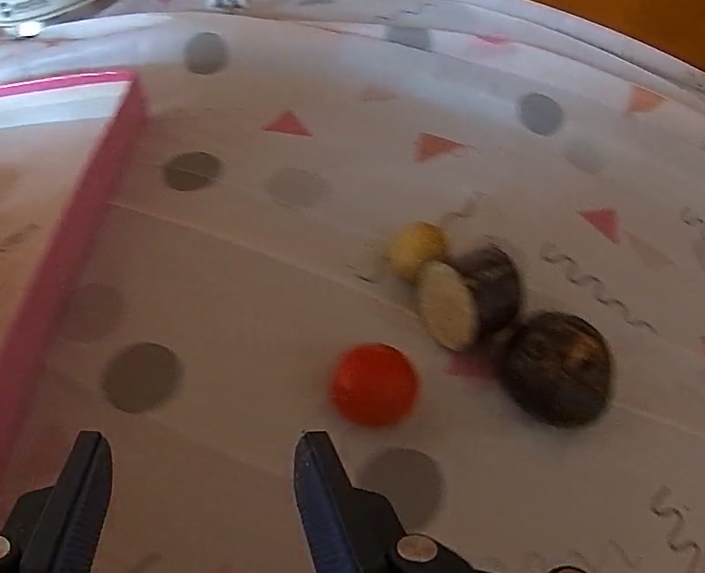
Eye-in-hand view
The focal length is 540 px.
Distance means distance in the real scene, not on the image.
Measured point to point, point [616, 325] and point [436, 138] are 5.6 inches apart.
Measured point to point, point [434, 275] and point [237, 251] are 3.4 inches apart.
Measured point to point, point [10, 78] and point [230, 82] are 7.0 inches apart.
Of point [41, 278] and point [230, 82], the lower depth value goes to point [41, 278].
The distance between the lens and point [237, 251] is 9.2 inches.
As far as I can tell, point [616, 325] is 9.1 inches from the camera.
